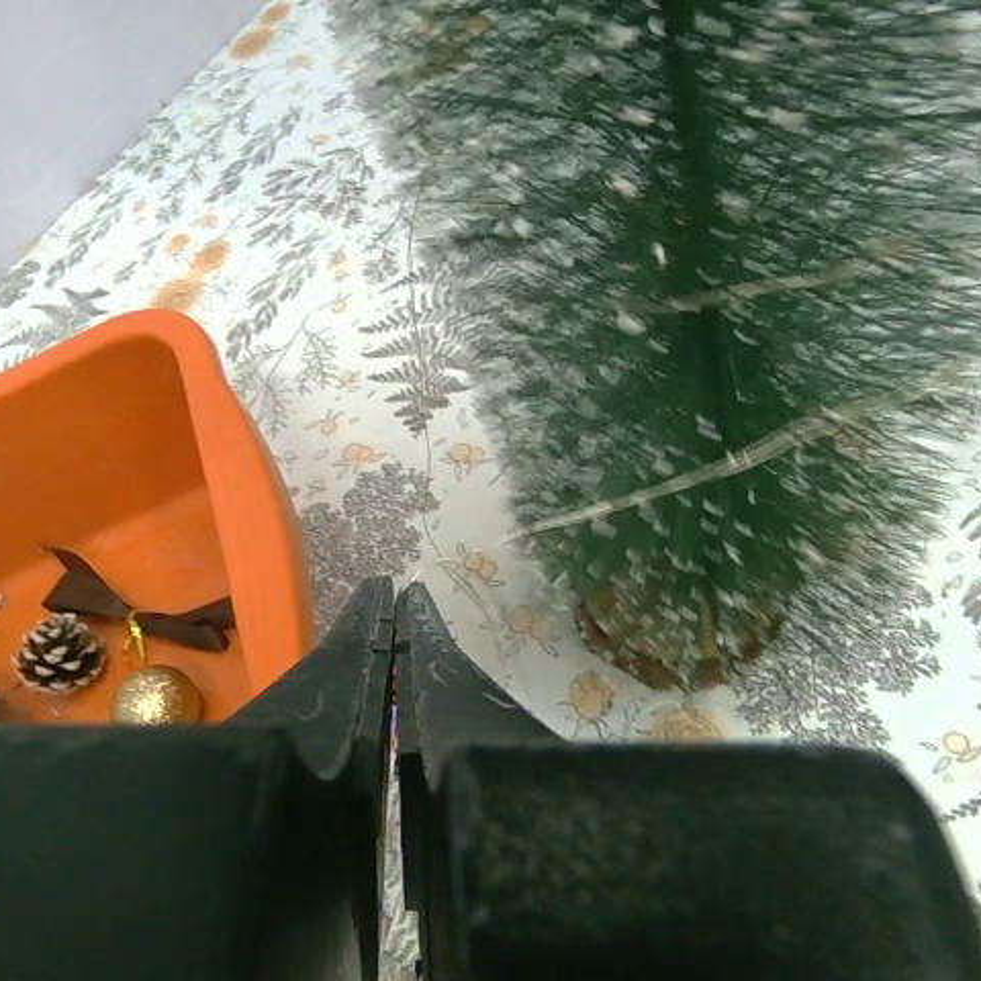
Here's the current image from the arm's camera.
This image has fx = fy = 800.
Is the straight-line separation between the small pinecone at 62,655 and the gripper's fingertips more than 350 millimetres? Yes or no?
no

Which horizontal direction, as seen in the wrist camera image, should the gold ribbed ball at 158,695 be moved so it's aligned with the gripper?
right

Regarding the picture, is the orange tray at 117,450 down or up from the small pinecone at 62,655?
up

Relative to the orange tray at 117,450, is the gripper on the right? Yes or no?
yes

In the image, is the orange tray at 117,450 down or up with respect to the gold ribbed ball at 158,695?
up

